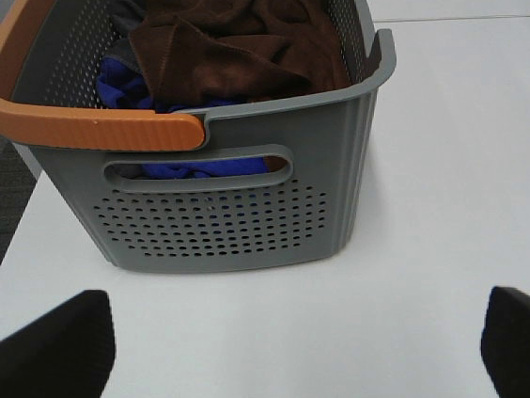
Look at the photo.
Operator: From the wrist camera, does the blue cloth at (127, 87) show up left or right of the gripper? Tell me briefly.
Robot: Left, judging by the image.
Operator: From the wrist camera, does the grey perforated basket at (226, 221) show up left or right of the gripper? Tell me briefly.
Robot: Left, judging by the image.
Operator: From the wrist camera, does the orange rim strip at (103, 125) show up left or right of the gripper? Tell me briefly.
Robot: Left, judging by the image.
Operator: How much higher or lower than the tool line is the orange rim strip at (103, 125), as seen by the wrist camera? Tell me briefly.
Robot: Moving 19 mm up aligns it.
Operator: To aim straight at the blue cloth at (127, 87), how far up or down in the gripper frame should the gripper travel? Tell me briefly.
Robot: Go 9 mm up.
